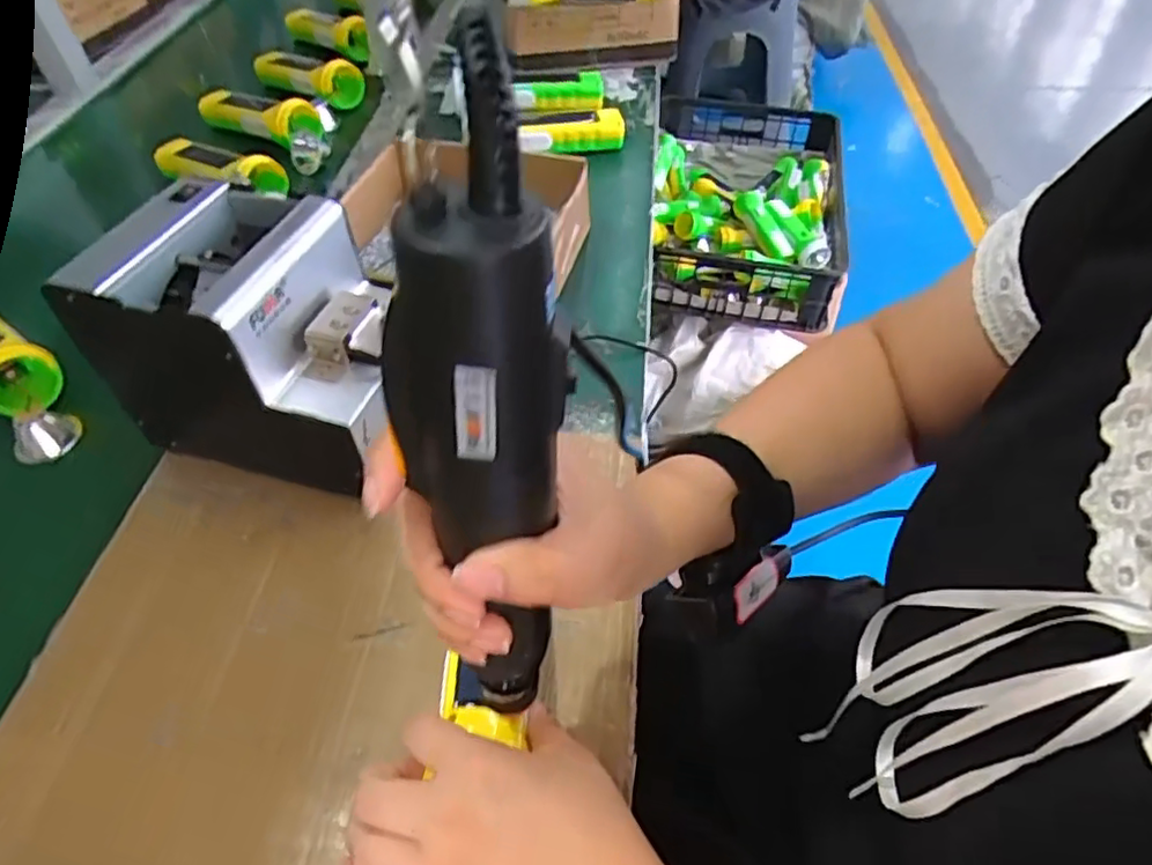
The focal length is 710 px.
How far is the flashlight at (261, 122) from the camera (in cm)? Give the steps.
Endpoints: (198, 112), (324, 127)
Actual span ≈ 14.7 cm
Span in the image = √((324 - 198)² + (127 - 112)²) = 127 px
Distance from the camera = focal length · actual span / span in the image = 710 · 14.7 / 127 = 82.2 cm
